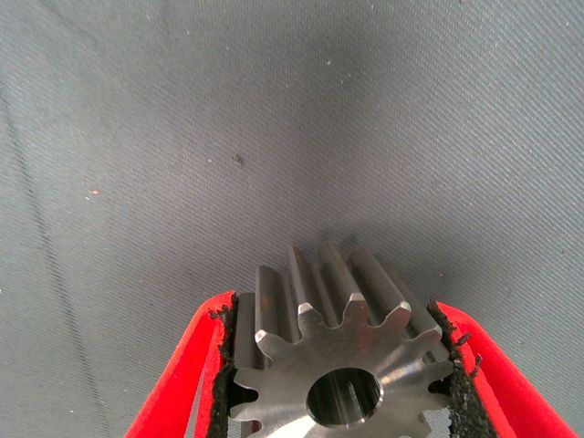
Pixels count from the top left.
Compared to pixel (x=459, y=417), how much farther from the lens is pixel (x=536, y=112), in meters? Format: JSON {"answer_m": 0.027}
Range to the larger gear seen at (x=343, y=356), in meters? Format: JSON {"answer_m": 0.071}
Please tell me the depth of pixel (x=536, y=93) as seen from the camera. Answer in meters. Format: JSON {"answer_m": 0.098}
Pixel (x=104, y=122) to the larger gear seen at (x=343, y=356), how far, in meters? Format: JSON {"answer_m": 0.082}
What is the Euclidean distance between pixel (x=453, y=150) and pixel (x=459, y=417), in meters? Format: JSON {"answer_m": 0.069}
